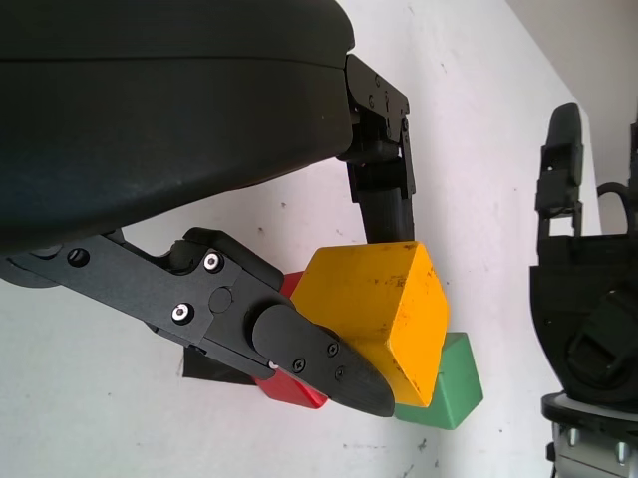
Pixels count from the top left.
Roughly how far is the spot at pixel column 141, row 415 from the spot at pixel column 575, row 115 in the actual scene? Approximately 0.340 metres.
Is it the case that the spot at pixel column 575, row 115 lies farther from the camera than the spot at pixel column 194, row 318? Yes.
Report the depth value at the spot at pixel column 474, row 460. Approximately 0.319 metres.
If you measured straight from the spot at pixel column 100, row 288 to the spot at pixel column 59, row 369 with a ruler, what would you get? Approximately 0.118 metres.
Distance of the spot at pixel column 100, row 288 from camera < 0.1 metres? Yes.
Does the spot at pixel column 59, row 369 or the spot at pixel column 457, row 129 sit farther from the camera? The spot at pixel column 457, row 129.
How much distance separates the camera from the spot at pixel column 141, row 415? Approximately 0.171 metres.
